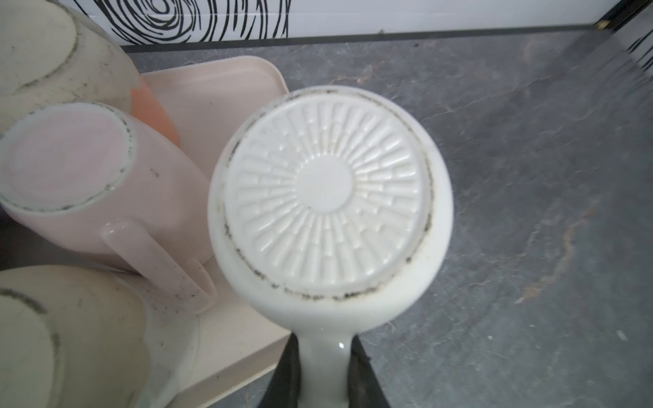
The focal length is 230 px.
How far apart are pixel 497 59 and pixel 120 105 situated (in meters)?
0.451

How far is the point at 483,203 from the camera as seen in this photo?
248 mm

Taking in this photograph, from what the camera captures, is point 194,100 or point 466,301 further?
point 194,100

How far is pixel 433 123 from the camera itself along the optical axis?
274mm

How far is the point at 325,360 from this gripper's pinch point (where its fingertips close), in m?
0.024

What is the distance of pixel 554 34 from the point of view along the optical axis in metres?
0.381

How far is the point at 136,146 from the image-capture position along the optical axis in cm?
10.3

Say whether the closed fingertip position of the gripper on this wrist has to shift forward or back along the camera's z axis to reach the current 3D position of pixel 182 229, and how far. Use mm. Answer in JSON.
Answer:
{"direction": "forward", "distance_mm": 40}

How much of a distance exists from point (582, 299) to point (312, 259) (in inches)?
12.45

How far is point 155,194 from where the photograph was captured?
0.364 ft

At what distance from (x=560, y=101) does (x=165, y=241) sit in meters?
0.496

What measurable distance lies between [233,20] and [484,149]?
34.1cm

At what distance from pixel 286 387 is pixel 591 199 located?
399 mm

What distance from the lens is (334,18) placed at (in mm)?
311

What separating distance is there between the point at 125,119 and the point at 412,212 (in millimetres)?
132

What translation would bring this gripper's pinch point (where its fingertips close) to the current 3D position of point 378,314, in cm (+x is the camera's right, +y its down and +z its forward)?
(1.6, -2.2, -2.8)

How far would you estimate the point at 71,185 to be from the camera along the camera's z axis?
0.304ft

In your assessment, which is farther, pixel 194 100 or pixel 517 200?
pixel 517 200

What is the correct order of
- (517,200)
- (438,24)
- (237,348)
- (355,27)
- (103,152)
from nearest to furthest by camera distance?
(103,152) < (237,348) < (517,200) < (355,27) < (438,24)

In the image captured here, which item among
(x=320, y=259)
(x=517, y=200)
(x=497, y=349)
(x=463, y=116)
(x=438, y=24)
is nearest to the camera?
(x=320, y=259)

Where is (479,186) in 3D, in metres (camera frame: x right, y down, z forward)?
(0.174, -0.022, 0.255)

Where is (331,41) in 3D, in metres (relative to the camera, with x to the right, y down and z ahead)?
(0.009, -0.203, 0.298)

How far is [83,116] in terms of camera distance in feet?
0.336

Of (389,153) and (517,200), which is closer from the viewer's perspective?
(389,153)

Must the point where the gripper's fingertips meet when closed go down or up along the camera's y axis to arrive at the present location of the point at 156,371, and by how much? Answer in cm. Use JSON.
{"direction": "down", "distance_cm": 2.6}

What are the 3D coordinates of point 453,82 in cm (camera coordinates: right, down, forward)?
(17.2, -15.6, 30.3)

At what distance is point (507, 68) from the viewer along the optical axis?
1.088ft
